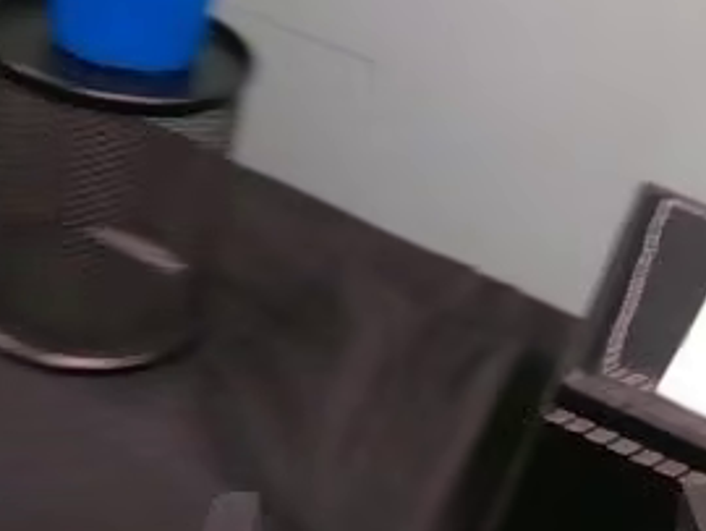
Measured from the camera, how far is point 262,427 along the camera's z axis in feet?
1.079

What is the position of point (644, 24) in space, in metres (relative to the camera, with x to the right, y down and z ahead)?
(0.192, -0.159, 0.662)

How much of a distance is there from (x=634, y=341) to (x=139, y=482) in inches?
5.70

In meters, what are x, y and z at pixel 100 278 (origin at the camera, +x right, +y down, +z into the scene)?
(-0.075, 0.003, 0.310)

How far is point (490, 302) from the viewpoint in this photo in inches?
16.57

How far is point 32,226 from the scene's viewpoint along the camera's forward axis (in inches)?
11.89

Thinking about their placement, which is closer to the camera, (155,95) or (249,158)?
(155,95)

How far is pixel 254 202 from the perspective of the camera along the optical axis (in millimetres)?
440

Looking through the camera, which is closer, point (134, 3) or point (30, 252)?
point (134, 3)

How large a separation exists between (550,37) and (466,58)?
0.063 meters

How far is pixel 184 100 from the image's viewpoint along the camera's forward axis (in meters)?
0.285

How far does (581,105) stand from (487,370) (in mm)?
369

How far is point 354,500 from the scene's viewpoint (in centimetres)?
31.3

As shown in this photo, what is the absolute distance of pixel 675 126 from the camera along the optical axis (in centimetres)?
68.4

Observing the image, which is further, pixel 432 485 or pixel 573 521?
pixel 432 485

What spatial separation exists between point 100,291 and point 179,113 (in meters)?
0.063

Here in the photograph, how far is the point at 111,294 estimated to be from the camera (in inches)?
12.41
